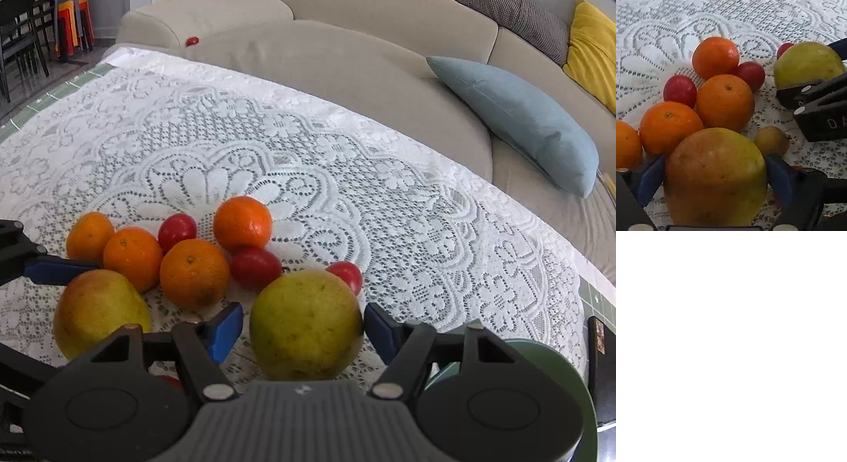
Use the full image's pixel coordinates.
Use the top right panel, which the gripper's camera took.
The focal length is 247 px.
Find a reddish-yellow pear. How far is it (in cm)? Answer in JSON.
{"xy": [714, 176], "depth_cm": 11.1}
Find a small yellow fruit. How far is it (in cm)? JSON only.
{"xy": [771, 141], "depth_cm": 17.7}
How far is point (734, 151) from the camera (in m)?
0.12
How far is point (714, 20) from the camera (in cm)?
31.2
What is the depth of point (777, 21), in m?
0.32
